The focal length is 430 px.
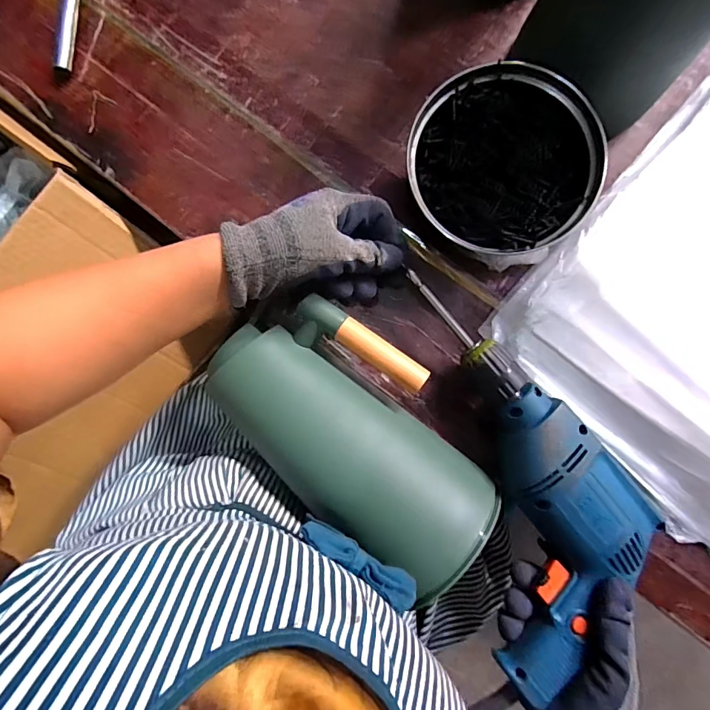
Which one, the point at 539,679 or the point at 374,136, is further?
the point at 374,136

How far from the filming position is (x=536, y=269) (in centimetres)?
38.9

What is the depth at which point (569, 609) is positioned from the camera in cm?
32.7

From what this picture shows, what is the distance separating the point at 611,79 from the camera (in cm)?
35.1

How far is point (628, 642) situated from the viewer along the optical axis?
0.306 metres

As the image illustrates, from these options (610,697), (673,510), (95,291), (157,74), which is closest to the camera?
(95,291)

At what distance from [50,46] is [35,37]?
3.6cm

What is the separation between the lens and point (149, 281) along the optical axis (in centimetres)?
27.2

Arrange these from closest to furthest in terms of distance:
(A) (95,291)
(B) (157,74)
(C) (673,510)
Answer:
(A) (95,291) → (C) (673,510) → (B) (157,74)

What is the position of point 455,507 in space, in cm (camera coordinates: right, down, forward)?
(7.6, 11.6, 32.5)

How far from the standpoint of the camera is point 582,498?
0.321 meters

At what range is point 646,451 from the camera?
370 mm

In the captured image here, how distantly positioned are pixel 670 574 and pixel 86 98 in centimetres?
69.7

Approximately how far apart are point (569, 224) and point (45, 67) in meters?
0.506

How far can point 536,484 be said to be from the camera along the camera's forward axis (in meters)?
0.329

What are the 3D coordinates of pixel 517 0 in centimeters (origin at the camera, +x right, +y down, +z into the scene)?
(15.5, -33.9, 40.9)

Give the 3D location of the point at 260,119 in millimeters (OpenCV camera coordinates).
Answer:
(-90, -223, 406)

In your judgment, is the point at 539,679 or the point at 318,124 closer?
the point at 539,679

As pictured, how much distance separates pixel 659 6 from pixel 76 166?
0.505 metres

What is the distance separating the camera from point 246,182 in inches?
15.89

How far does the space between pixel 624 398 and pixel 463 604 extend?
257 millimetres

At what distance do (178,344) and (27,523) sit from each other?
23.4 centimetres

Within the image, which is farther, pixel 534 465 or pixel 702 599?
pixel 702 599
